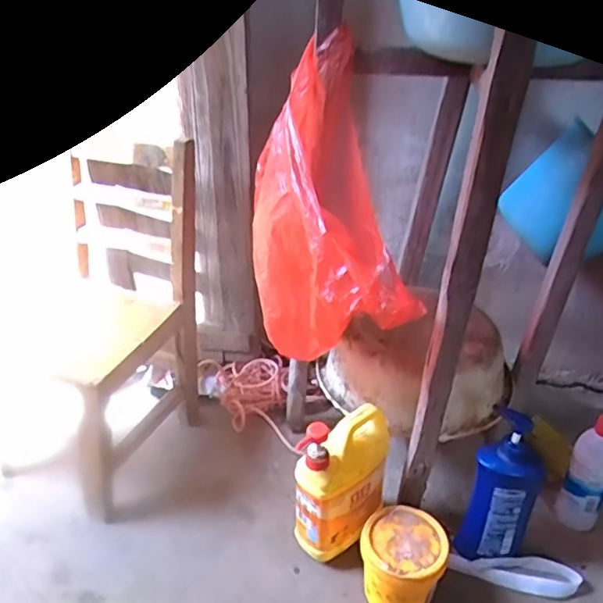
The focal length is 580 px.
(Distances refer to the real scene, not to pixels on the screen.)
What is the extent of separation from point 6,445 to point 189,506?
358mm

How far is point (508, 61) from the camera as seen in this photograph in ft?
1.84

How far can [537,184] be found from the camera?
0.92 meters

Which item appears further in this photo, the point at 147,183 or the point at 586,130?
the point at 147,183

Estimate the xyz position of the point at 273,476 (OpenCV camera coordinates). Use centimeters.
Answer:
(-4.8, 30.1, 100.5)

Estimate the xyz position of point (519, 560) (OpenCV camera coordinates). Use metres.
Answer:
(0.312, 0.371, 0.834)

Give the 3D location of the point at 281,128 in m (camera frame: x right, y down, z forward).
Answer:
(-0.027, -0.232, 0.780)

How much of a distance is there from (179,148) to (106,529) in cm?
60.3

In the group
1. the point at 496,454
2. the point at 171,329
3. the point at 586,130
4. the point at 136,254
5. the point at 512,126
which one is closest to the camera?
the point at 512,126

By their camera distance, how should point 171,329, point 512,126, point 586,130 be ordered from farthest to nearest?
point 171,329, point 586,130, point 512,126

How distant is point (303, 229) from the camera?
2.396 feet

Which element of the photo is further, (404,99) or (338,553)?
(404,99)

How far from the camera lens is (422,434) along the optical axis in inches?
31.87

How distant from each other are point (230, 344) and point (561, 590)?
2.268 feet

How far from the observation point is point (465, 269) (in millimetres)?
663

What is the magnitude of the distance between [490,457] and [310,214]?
40.7 centimetres

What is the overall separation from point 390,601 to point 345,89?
67.4cm

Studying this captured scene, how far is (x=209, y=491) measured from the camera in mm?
967

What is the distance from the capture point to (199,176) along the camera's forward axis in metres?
1.03

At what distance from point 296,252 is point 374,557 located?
1.328 ft

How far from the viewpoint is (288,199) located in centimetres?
74.4

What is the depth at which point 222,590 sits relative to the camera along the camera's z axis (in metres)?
0.81

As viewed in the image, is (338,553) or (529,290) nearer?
(338,553)
